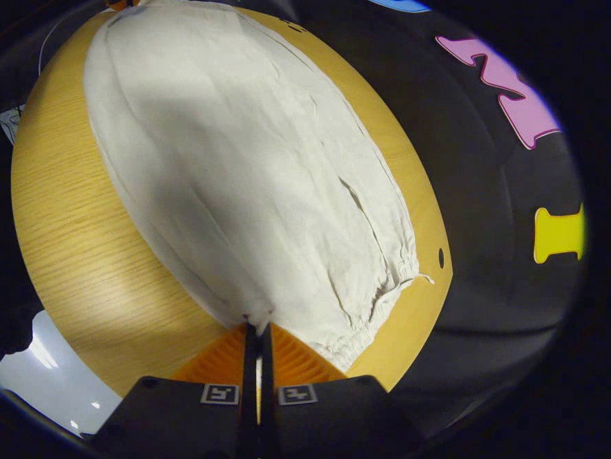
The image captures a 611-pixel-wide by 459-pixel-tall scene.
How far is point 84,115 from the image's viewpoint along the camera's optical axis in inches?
2.84

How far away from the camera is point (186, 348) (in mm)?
102

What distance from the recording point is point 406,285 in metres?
0.273

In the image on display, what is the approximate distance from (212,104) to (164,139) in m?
0.055

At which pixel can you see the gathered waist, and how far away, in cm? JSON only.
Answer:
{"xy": [384, 301], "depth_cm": 22.8}

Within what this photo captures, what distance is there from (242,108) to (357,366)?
1.026ft

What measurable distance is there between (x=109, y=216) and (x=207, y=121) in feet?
0.329

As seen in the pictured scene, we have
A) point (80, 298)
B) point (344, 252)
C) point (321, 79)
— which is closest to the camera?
point (80, 298)

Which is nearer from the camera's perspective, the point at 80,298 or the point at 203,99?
the point at 80,298

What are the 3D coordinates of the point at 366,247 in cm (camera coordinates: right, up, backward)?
(6.3, -2.1, -22.2)

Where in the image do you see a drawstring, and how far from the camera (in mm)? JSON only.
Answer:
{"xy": [429, 279], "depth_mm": 390}

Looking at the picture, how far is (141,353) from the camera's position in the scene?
0.082 meters

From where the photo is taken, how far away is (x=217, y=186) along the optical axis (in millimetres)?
129

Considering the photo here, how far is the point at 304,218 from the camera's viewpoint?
0.169m

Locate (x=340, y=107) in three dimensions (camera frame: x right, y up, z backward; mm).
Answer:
(61, 196, -274)

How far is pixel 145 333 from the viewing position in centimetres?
8.8

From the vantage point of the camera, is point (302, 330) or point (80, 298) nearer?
point (80, 298)

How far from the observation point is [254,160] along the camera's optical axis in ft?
0.491

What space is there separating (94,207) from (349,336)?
9.06 inches

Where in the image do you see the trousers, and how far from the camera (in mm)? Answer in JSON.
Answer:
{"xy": [239, 156], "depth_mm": 142}
